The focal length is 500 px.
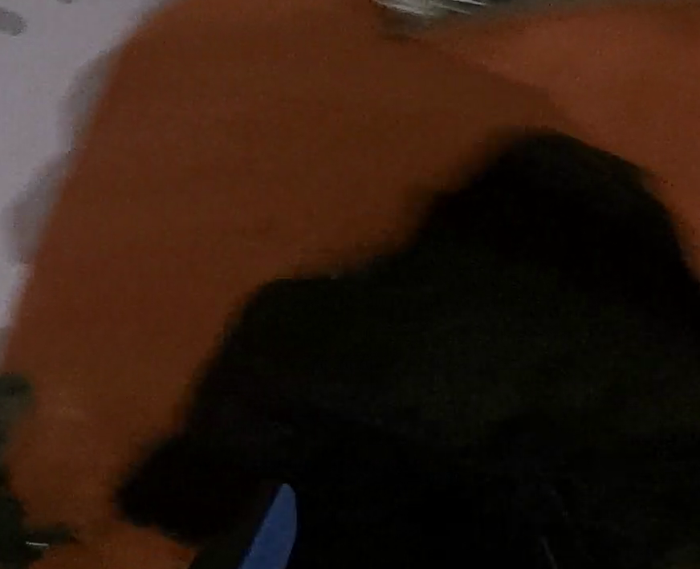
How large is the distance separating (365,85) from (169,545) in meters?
0.40

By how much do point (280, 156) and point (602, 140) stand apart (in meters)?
0.26

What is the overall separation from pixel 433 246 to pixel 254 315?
0.461 feet

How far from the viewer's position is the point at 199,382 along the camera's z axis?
36.1cm

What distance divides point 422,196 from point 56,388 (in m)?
0.48

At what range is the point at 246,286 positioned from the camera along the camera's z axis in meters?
0.37

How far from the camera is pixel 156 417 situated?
1.239 feet

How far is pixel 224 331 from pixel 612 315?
0.885ft

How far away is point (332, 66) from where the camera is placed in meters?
0.43

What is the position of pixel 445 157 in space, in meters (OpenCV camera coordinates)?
(0.061, -0.085, 0.316)

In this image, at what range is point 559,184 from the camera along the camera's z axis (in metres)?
0.27

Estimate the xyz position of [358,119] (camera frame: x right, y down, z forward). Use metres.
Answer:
(0.004, -0.132, 0.379)

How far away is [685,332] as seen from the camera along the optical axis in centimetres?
19.6

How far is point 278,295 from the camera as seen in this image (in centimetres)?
35.0

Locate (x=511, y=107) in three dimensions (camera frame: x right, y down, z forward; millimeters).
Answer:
(103, -121, 303)

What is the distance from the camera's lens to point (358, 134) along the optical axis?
1.216 feet

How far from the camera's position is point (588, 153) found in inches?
10.29

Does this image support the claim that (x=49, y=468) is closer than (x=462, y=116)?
No

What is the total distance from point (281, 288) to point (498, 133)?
0.18 m

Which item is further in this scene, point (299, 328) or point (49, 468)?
point (49, 468)
